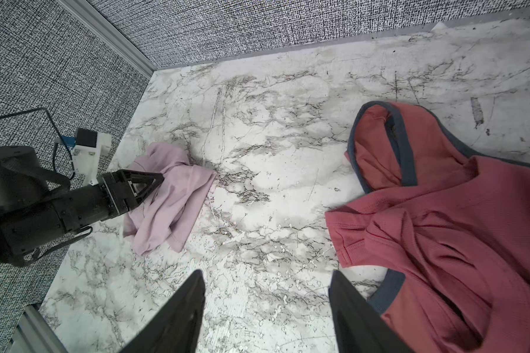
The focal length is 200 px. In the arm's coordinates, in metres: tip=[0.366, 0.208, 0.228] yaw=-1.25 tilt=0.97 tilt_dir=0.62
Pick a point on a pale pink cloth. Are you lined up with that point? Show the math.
Pale pink cloth: pixel (163, 219)
Where the gripper would land if lowered vertically: (328, 273)
Gap right in the image ≈ -0.295 m
Gap up in the image ≈ 0.089 m
Image right, in the arm's axes = (cos(yaw), sin(yaw)) = (cos(-1.25), sin(-1.25)) = (0.315, -0.949)
Image up, in the arm's axes = (-sin(yaw), cos(yaw)) = (0.949, 0.315)
Move = gap right × image right + gap up × image up = -0.295 × (0.315, -0.949) + 0.089 × (0.949, 0.315) = (-0.008, 0.308) m
New position = tip + move = (0.366, 0.208) + (-0.008, 0.308) = (0.358, 0.516) m
Length of the move = √((-0.008)² + 0.308²) = 0.308 m
Lined up (within 0.02 m)? 0.308 ≥ 0.02, so no
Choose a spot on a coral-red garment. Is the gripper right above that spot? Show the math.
Coral-red garment: pixel (467, 231)
Where the gripper would land if lowered vertically: (328, 273)
Gap right in the image ≈ 0.144 m
Gap up in the image ≈ 0.034 m
Image right, in the arm's axes = (cos(yaw), sin(yaw)) = (cos(-1.25), sin(-1.25)) = (0.315, -0.949)
Image up, in the arm's axes = (-sin(yaw), cos(yaw)) = (0.949, 0.315)
Move = gap right × image right + gap up × image up = 0.144 × (0.315, -0.949) + 0.034 × (0.949, 0.315) = (0.078, -0.126) m
New position = tip + move = (0.366, 0.208) + (0.078, -0.126) = (0.444, 0.082) m
Length of the move = √(0.078² + (-0.126)²) = 0.148 m
Lined up (within 0.02 m)? 0.148 ≥ 0.02, so no
